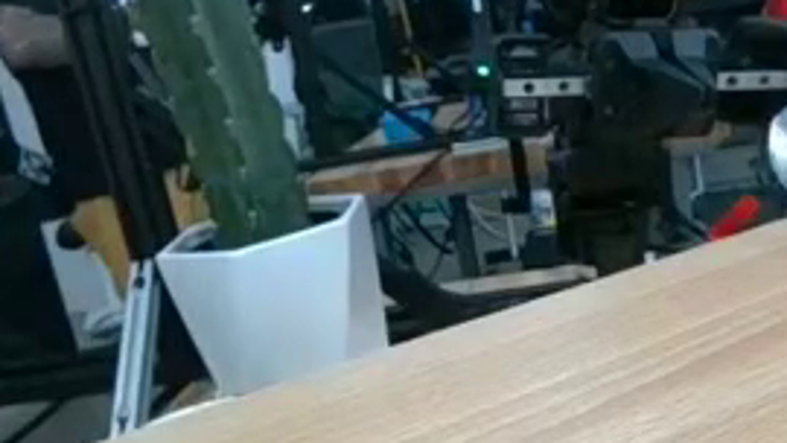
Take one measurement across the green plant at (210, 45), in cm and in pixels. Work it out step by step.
Real span: about 6.1 cm
Edges: (159, 64), (251, 30)
Span in pixels = sqrt((251 - 159)^2 + (64 - 30)^2) = 98 px
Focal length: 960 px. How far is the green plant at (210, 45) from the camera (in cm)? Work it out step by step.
Depth = focal length * real span / span in pixels = 960 * 6.1 / 98 = 59.8 cm
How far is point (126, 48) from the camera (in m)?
0.719
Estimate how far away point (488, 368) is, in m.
0.277
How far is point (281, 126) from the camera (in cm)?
62.0
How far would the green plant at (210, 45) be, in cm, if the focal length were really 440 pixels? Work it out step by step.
Depth = focal length * real span / span in pixels = 440 * 6.1 / 98 = 27.4 cm
